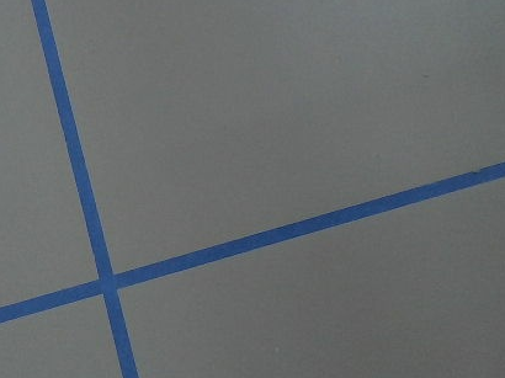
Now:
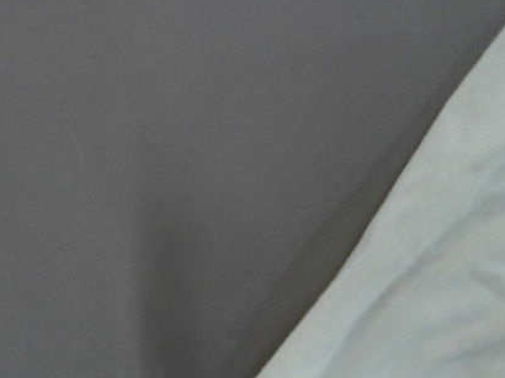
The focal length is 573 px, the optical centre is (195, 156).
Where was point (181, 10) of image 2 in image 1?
[429, 295]
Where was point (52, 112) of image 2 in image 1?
[386, 346]
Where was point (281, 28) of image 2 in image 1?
[473, 296]
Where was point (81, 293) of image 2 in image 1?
out of view
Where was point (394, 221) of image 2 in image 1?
out of view
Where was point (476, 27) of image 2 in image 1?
out of view
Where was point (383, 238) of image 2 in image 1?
out of view
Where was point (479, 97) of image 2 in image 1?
out of view
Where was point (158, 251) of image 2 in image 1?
out of view
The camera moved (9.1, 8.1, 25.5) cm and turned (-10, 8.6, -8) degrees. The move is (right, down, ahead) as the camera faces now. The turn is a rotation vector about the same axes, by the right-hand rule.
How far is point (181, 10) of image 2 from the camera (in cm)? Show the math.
Same point in image 1: (429, 295)
Lens distortion: small
Corrected for the turn = (429, 295) rotated by (10, -8.6, 8) degrees = (316, 212)
Shift in y = 212 - 10 = 202 px
Pixels from centre = 212 - 156 = 56 px
Depth = (focal length * move down - pixels from centre * move ahead) / shift = (573 * 8.1 - 56 * 25.5) / 202 = (4641.3 - 1428) / 202 = 3213.3 / 202 = 15.9 cm
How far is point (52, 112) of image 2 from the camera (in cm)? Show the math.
Same point in image 1: (386, 346)
Lens distortion: small
Corrected for the turn = (386, 346) rotated by (10, -8.6, 8) degrees = (269, 253)
Shift in x = 269 - 52 = 217 px
Pixels from centre = 269 - 195 = 74 px
Depth = (focal length * move right - pixels from centre * move ahead) / shift = (573 * 9.1 - 74 * 25.5) / 217 = (5214.3 - 1887) / 217 = 3327.3 / 217 = 15.3 cm
